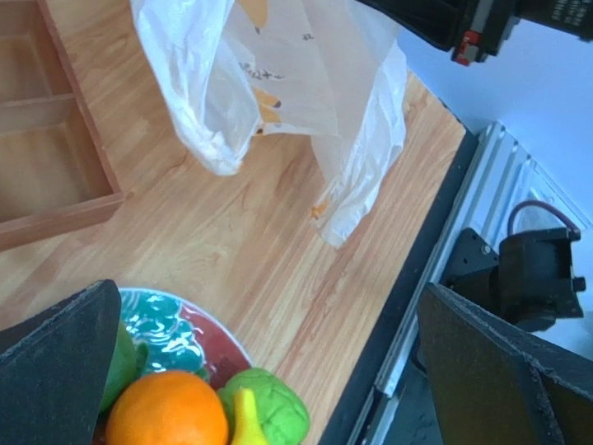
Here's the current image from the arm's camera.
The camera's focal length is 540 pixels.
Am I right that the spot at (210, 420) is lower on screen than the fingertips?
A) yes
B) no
A
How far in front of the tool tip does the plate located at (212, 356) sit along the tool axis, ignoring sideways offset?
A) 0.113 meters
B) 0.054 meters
A
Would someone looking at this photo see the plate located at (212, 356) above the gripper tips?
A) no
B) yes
A
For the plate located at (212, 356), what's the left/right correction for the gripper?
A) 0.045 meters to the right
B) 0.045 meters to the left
B
